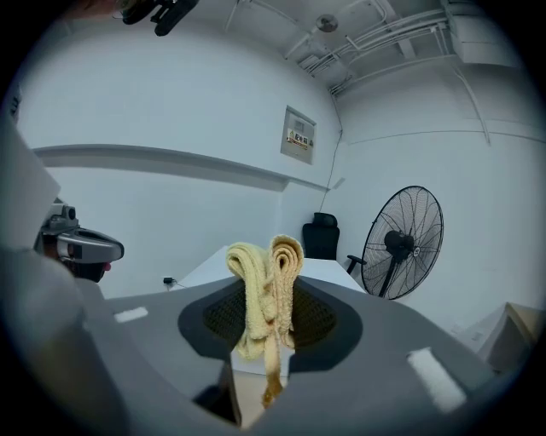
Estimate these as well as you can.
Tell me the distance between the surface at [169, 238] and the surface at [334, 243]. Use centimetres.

174.2

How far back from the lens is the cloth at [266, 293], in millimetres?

77

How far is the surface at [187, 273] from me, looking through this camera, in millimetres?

1005

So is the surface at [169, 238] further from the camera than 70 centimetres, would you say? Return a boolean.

true

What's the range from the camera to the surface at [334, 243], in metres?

1.480

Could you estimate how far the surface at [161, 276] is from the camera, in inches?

34.7

